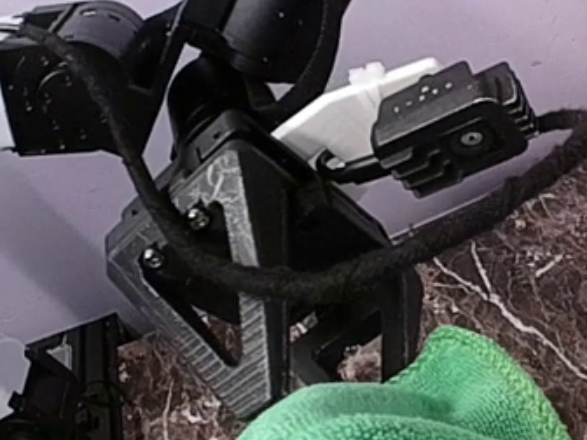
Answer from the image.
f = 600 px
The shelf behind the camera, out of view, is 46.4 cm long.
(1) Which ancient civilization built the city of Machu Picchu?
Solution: The Inca built Machu Picchu.
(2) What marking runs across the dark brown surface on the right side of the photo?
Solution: Pale, vein-like lines run across it, as in marble.
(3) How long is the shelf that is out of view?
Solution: The shelf is 46.4 cm long.
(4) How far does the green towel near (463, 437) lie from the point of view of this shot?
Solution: It's about 0.095 m away.
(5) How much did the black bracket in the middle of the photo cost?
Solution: The photo doesn't show what the bracket cost, so I can't tell.
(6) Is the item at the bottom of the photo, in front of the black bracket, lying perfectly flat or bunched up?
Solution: It is bunched up rather than lying flat.
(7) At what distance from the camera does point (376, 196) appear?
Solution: 0.674 m.
